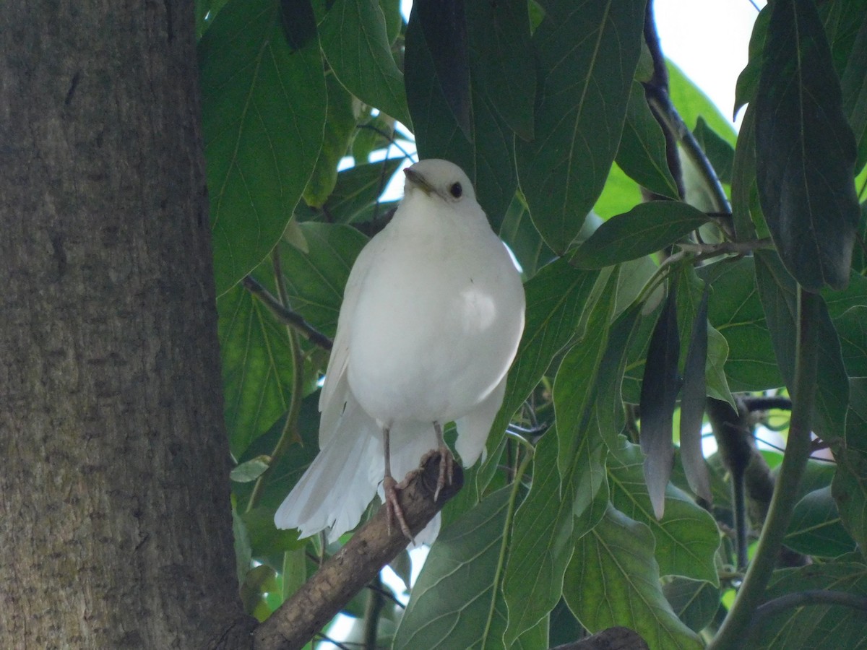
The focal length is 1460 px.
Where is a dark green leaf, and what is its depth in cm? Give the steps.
Position in the image: (660, 401)
Edges: (656, 517), (673, 285)
Size in pixels = √((673 - 656)² + (517 - 285)²) = 233 px
Real size ≈ 12.0 cm
Distance = focal length × real size / size in pixels = 1460 × 12.0 / 233 = 75.2 cm
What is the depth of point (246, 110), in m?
0.782
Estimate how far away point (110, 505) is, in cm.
67.5
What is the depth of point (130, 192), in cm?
71.8
